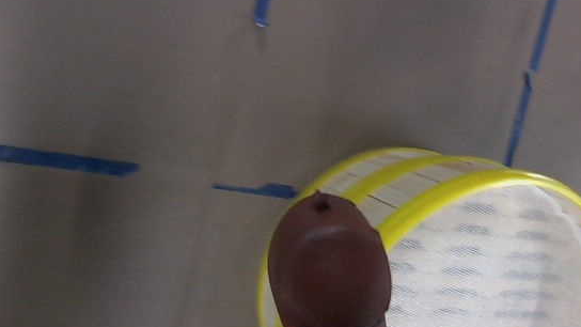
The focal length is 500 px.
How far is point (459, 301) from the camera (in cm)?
32.8
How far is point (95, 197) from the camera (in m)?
0.330
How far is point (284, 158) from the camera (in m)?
0.366
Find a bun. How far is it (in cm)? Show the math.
Pixel: (330, 275)
Edges: (284, 325), (390, 283)
Size in the image = sqrt((390 - 284)**2 + (325 - 283)**2) = 114 px
Actual size ~ 3.1 cm
Depth = focal length * actual size / size in the image = 500 * 3.1 / 114 = 13.6 cm
